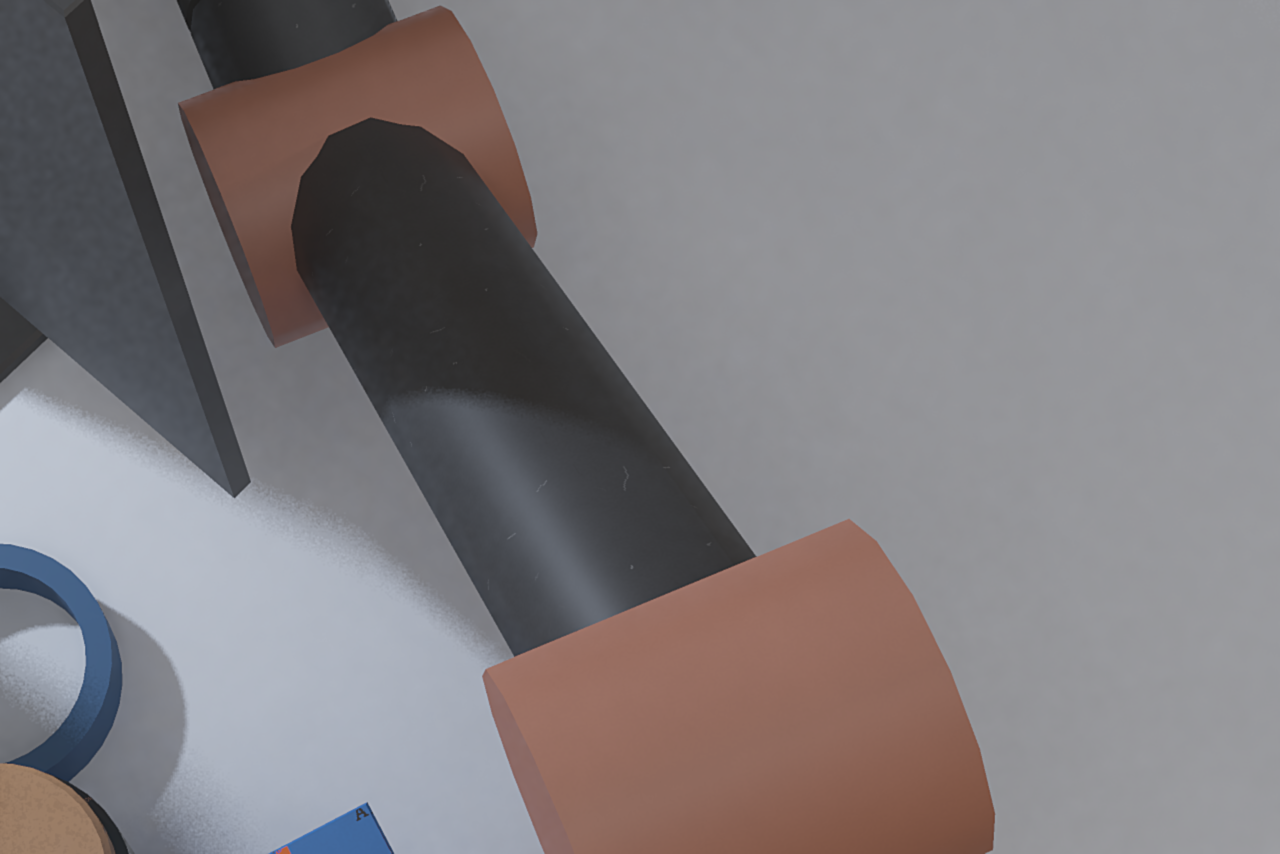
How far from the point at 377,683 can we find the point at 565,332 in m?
0.316

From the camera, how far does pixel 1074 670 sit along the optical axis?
1041mm

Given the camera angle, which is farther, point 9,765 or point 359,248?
point 9,765

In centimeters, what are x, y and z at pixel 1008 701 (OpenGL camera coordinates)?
(13.6, -10.1, -103.6)

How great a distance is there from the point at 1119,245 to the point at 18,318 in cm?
43.1

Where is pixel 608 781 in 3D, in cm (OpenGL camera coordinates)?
(-0.7, -7.6, -59.8)

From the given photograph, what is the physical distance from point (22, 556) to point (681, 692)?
48.5cm

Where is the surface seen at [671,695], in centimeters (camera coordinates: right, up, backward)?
(0.7, -5.8, -60.5)

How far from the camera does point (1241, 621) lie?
1.048 metres

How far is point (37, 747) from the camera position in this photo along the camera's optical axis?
1002 millimetres

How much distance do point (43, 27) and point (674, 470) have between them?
0.187 m

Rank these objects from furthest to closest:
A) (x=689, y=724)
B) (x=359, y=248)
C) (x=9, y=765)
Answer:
(x=9, y=765), (x=359, y=248), (x=689, y=724)

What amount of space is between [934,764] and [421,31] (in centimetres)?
36.6

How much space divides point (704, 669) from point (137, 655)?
0.476 meters

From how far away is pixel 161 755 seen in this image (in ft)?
3.365

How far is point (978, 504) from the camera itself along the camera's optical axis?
106.6 centimetres

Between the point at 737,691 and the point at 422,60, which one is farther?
the point at 422,60

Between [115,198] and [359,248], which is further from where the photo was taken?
[359,248]

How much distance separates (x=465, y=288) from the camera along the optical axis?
2.540ft

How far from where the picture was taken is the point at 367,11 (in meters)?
0.901

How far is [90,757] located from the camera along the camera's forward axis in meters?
1.022

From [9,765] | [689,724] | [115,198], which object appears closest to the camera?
[689,724]

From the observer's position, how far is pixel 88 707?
1.008 metres
